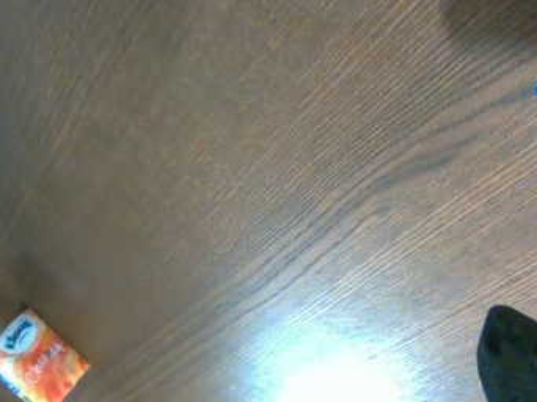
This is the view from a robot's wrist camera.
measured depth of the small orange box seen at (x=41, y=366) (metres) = 0.430
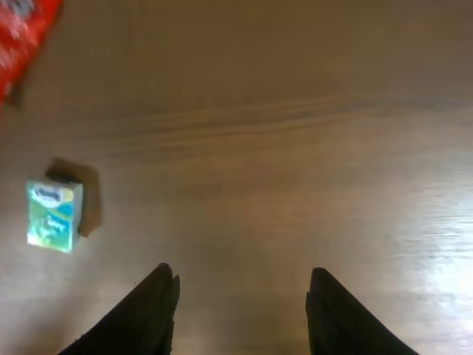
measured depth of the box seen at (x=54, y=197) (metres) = 0.383
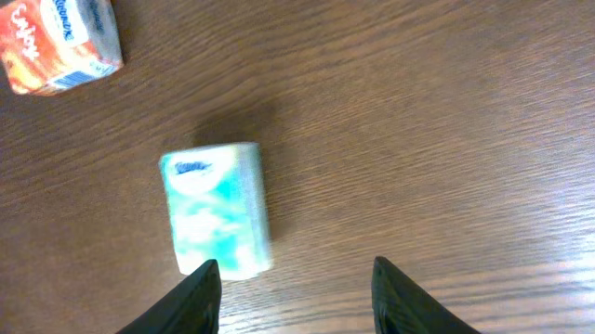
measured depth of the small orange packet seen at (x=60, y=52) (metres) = 0.182
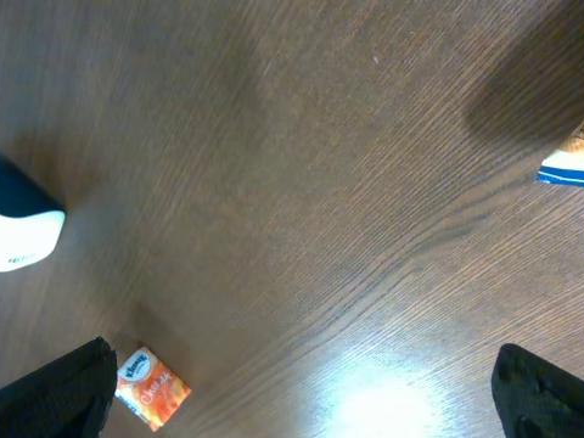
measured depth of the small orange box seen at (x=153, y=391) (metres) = 0.430
